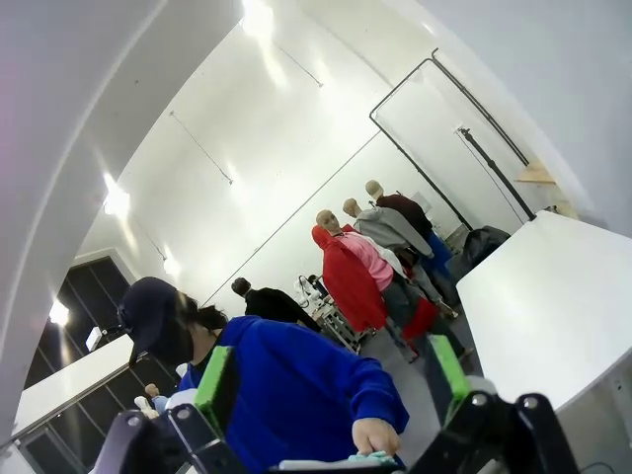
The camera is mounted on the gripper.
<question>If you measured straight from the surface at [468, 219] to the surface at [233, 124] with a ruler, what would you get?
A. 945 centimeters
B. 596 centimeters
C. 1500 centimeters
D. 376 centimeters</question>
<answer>D</answer>
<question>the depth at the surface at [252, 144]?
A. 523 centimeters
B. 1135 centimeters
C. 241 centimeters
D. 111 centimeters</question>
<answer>A</answer>
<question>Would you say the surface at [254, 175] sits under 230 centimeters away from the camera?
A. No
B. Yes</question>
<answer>A</answer>
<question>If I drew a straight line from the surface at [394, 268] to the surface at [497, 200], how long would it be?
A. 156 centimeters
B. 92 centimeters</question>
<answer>A</answer>
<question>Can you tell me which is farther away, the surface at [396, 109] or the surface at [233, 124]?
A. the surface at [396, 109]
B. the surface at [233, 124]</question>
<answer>B</answer>
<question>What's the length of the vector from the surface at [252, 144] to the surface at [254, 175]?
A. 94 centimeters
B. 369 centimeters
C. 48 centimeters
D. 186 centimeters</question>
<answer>C</answer>
